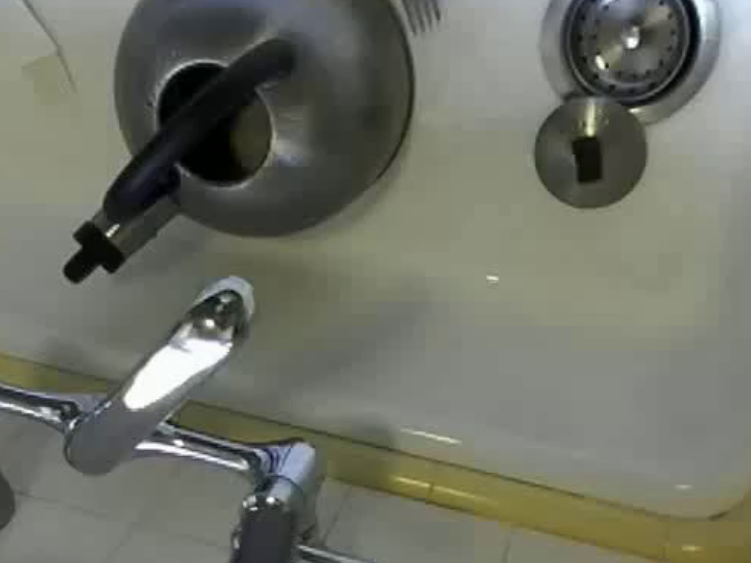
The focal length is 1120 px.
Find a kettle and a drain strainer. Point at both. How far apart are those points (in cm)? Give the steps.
Kettle: pixel (263, 86), depth ≈ 67.4 cm
Drain strainer: pixel (630, 32), depth ≈ 71.8 cm
Difference in the image plane ≈ 23.5 cm
Depth difference = 71.8 - 67.4 = 4.4 cm
Total distance = √(difference in the image plane² + depth difference²) = √(23.5² + 4.4²) = 23.9 cm
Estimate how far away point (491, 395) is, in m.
0.756
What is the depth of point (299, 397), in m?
0.743
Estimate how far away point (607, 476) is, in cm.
71.6
